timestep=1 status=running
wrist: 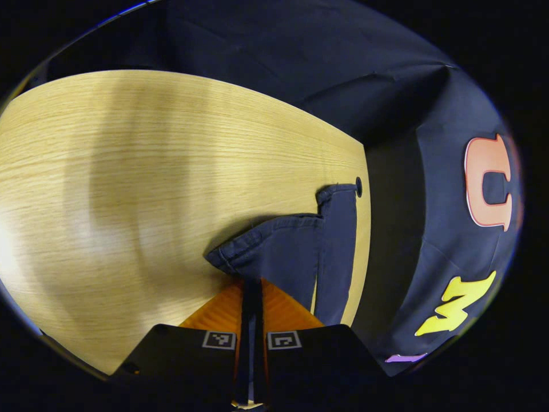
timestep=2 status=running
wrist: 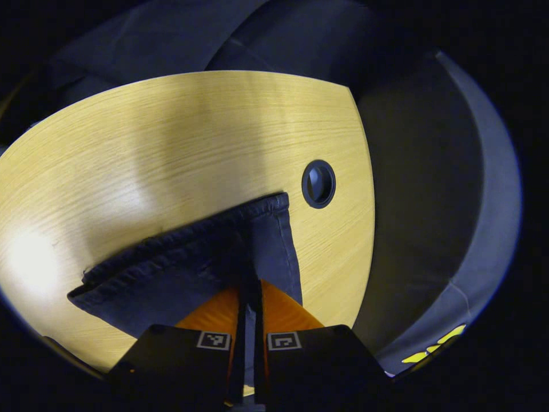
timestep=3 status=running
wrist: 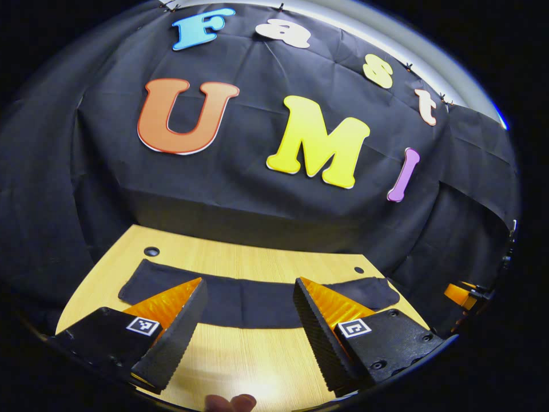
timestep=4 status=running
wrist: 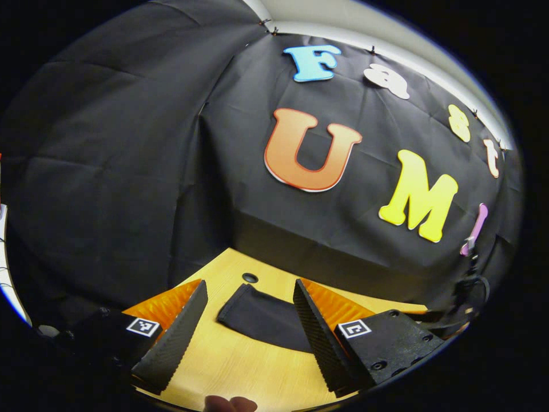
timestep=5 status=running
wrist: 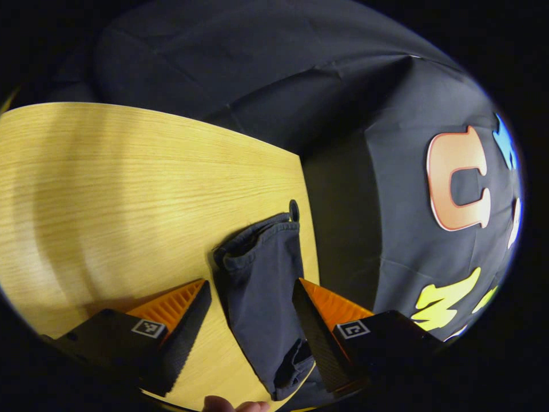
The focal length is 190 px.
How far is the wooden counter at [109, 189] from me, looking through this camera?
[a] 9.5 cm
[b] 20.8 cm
a

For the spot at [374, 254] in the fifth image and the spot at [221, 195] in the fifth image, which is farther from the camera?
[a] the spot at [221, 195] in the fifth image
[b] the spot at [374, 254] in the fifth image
b

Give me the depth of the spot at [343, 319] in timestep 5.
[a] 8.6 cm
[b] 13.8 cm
a

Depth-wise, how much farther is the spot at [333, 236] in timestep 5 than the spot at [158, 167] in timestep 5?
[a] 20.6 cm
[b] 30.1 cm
b

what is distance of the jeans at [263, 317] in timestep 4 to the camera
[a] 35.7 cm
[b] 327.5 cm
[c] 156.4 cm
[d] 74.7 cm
a

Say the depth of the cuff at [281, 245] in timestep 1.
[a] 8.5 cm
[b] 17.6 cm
b

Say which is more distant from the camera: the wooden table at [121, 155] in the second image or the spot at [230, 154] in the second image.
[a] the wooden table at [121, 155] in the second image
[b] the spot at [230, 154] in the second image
b

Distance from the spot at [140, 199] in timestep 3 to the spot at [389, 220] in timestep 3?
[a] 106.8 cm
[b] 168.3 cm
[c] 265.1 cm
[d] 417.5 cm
a

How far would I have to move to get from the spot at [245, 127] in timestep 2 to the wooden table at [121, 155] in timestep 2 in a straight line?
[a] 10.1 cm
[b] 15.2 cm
a

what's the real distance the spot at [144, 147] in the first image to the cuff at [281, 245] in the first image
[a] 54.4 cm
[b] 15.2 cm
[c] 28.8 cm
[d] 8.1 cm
b

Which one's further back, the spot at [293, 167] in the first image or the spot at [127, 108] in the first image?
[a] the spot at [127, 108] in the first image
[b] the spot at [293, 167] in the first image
b

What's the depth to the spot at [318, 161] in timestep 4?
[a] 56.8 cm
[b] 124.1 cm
a

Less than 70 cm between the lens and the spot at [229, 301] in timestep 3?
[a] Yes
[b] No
a

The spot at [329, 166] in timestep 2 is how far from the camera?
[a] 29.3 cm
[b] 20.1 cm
b

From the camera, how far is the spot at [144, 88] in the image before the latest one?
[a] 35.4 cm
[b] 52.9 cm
a

